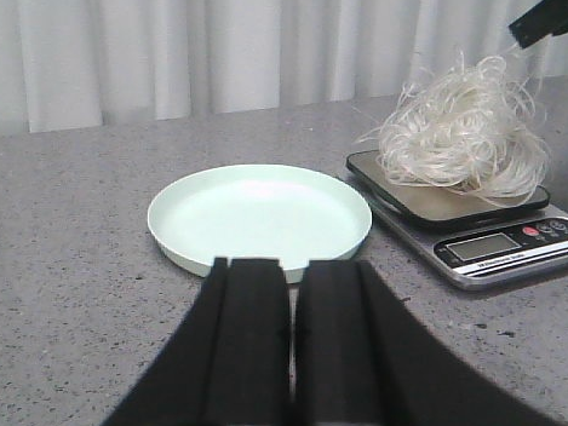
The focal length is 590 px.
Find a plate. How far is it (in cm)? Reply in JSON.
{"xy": [291, 214], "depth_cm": 52.0}
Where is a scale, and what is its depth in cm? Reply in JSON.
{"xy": [482, 245], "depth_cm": 44.7}
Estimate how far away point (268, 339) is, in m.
0.088
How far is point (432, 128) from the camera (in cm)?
50.3
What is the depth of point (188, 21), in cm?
75.6
